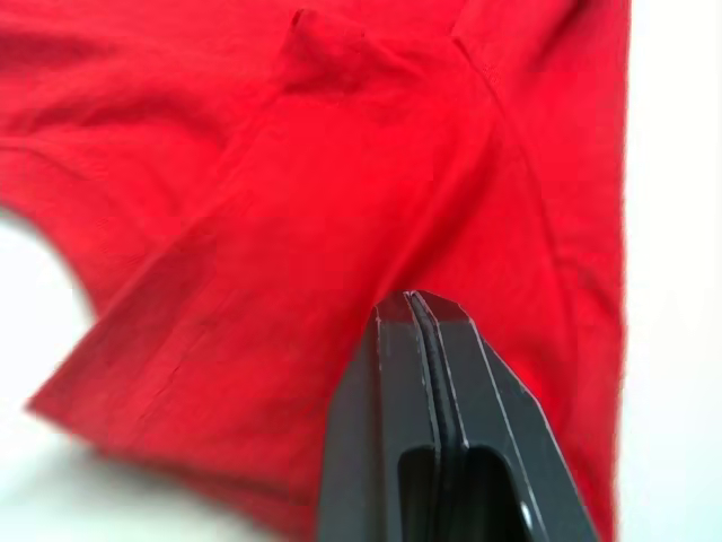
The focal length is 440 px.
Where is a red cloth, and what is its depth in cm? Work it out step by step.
Position in the image: (244, 168)
Edges: (76, 269), (621, 269)
Size in pixels = 621 - 76 = 545 px
True size ≈ 13.3 cm
Distance from the camera = focal length × true size / size in pixels = 440 × 13.3 / 545 = 10.7 cm
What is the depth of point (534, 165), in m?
0.12
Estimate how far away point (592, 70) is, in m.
0.14
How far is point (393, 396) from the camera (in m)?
0.06
